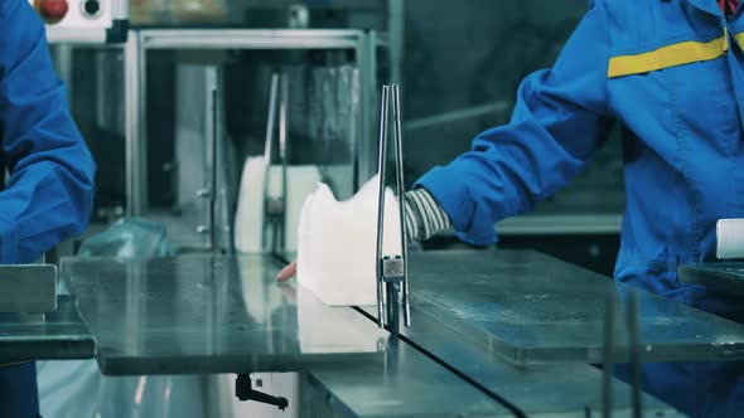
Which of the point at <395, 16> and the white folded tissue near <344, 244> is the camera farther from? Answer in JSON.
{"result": "point at <395, 16>"}
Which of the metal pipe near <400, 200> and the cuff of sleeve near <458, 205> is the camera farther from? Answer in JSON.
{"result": "cuff of sleeve"}
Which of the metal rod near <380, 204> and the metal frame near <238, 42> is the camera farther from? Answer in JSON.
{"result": "metal frame"}
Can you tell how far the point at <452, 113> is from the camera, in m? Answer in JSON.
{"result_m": 5.058}
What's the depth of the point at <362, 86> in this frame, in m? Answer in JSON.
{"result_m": 3.835}
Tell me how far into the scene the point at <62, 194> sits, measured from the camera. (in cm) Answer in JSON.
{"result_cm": 234.8}
